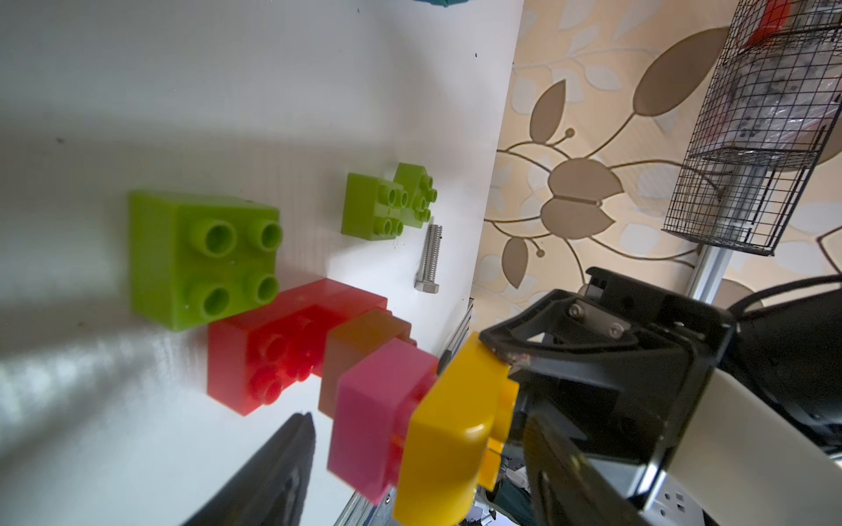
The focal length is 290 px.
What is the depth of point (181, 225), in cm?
7.2
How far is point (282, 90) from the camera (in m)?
0.108
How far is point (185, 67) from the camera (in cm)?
7.9
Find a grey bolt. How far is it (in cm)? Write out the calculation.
Location: (425, 283)
Endpoints: (425, 292), (439, 225)
Size in pixels = sqrt((439 - 425)^2 + (292 - 225)^2) = 68 px
Actual size ≈ 6.4 cm
Distance = focal length * actual size / size in pixels = 290 * 6.4 / 68 = 27.3 cm
